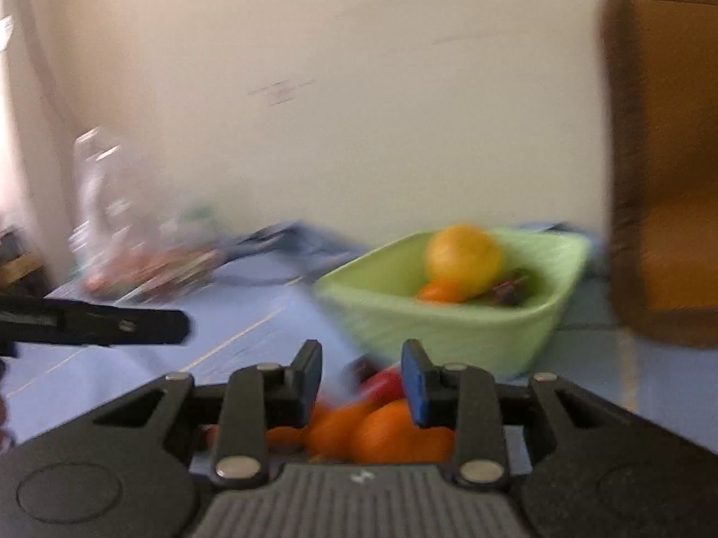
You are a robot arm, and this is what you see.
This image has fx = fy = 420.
Give your best guess for how wide the large orange @ [463, 255] is. In centimeters, please.

6.8

Distance between the large orange @ [463, 255] and the green basket @ [447, 335] please
In centimeters, please.

11.0

Tell me the distance between the camera and the large orange @ [463, 255]. In centimeters, please.

33.3

please estimate depth for the green basket
In centimeters, please.

23.9

